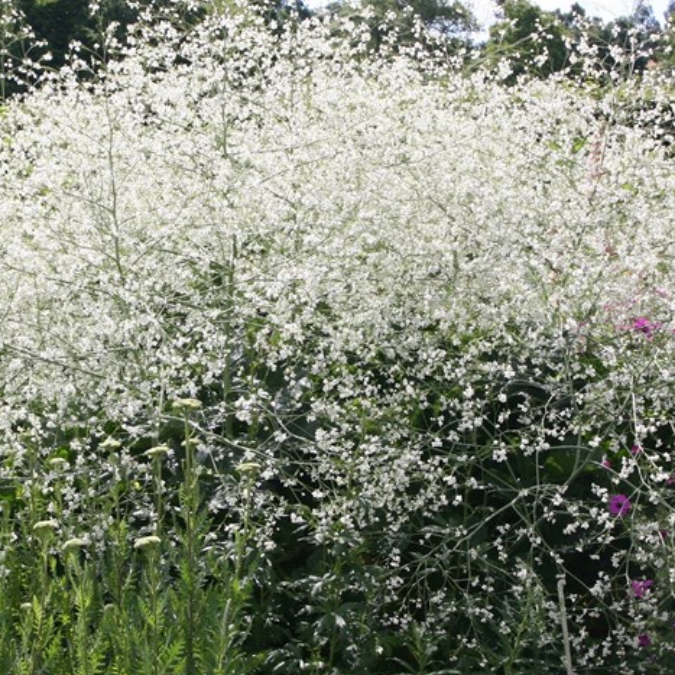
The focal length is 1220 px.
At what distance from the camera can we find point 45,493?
3777mm

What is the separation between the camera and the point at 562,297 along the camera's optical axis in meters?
4.32

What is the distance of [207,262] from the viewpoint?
4.13 metres

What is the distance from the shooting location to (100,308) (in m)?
3.99

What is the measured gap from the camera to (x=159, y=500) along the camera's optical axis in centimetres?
331

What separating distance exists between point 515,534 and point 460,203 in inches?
48.5

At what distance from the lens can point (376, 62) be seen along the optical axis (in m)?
6.10

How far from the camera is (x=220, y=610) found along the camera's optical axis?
3020mm

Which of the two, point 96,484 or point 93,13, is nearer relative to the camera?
point 96,484

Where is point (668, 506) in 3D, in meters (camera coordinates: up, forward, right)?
(-0.51, 3.79, 0.99)

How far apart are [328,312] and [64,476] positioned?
3.73ft

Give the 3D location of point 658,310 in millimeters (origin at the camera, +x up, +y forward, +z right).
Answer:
(93, 4309, 1090)

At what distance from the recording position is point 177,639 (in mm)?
2942

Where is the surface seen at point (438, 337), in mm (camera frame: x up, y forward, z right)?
(0, 4159, 336)

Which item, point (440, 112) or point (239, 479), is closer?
point (239, 479)

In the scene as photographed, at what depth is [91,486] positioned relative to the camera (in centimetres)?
361

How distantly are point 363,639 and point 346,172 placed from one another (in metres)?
1.82

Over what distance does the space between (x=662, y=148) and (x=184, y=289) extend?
2.65m

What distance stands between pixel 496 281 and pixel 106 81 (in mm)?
2000

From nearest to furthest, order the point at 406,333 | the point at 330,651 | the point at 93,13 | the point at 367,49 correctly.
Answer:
the point at 330,651, the point at 406,333, the point at 93,13, the point at 367,49

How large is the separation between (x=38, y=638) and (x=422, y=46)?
442 cm

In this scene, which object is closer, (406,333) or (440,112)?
(406,333)

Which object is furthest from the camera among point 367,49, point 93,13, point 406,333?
point 367,49
